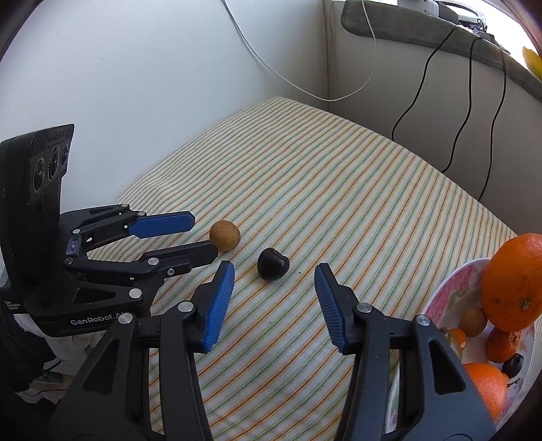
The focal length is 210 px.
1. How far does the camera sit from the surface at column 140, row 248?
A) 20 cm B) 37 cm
A)
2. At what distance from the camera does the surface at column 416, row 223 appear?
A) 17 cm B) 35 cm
A)
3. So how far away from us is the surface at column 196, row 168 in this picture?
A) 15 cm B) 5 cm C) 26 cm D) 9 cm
C)
